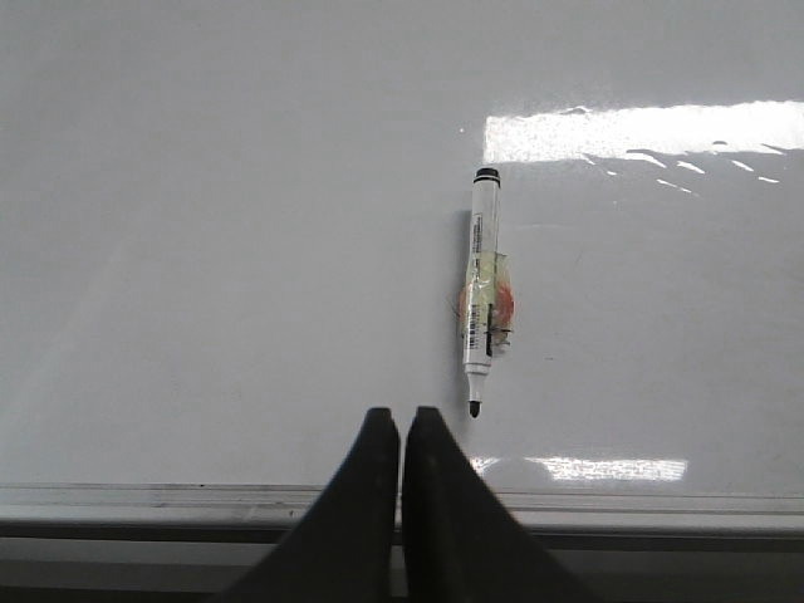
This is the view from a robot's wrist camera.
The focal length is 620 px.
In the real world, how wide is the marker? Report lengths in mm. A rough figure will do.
16 mm.
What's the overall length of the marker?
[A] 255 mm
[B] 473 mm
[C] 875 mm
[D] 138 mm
[D]
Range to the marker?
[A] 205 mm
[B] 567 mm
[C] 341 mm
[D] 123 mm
[C]
